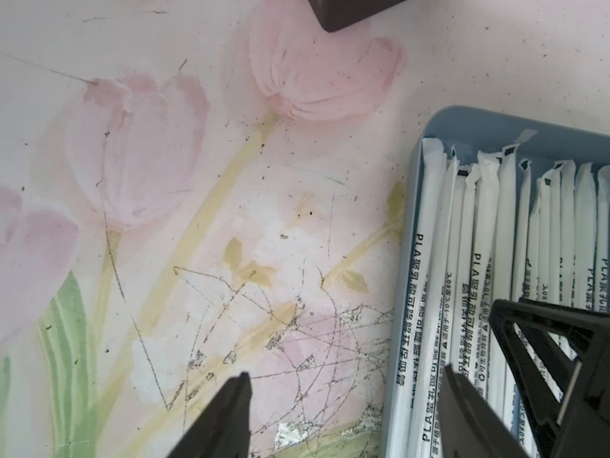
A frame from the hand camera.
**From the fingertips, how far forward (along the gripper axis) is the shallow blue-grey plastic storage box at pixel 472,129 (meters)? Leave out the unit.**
0.171

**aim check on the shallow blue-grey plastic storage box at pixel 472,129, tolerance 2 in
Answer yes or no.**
No.

